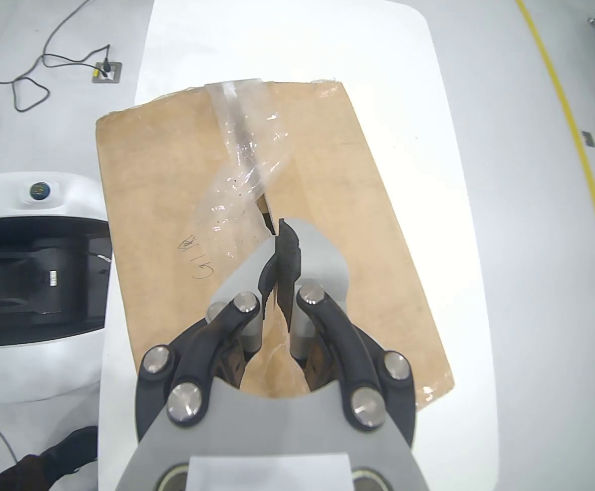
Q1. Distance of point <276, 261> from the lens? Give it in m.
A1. around 0.108m

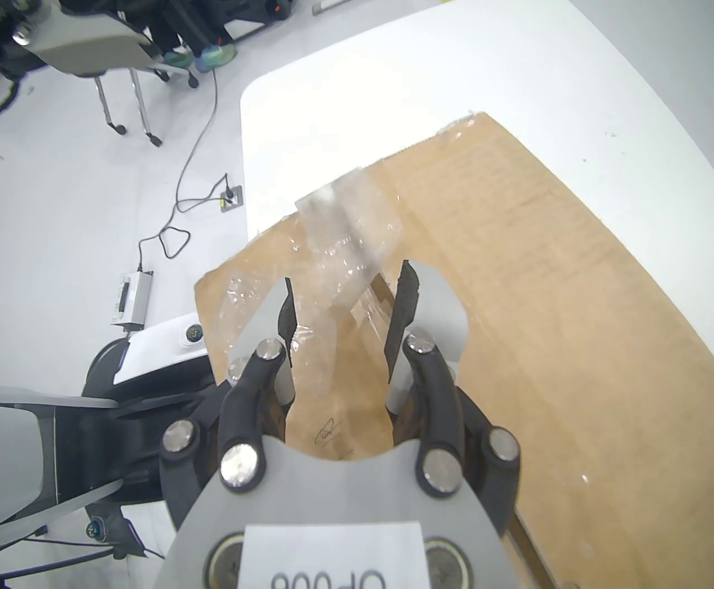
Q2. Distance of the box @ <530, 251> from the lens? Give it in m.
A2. around 0.134m

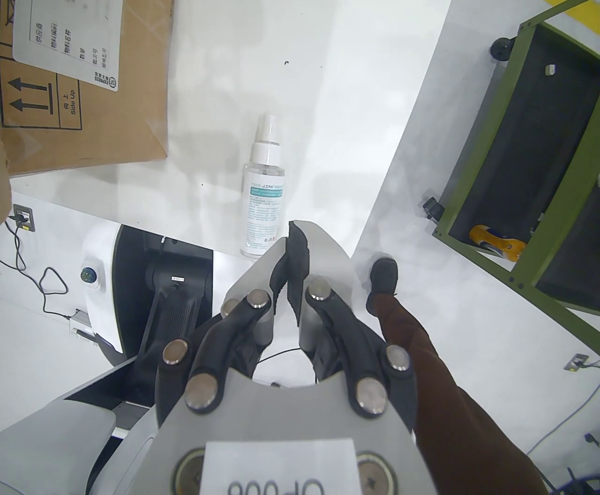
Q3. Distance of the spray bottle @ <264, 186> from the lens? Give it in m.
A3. around 0.212m

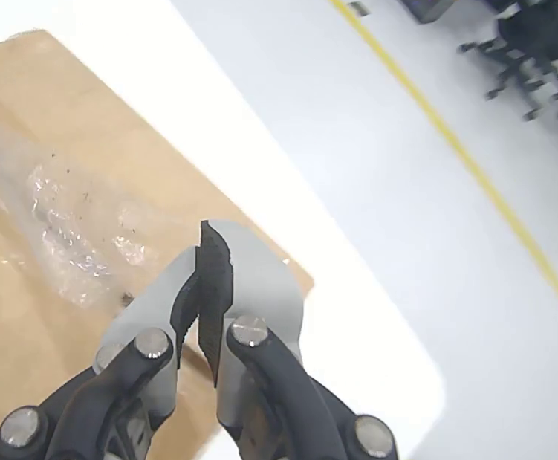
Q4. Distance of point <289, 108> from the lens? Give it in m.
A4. around 1.600m

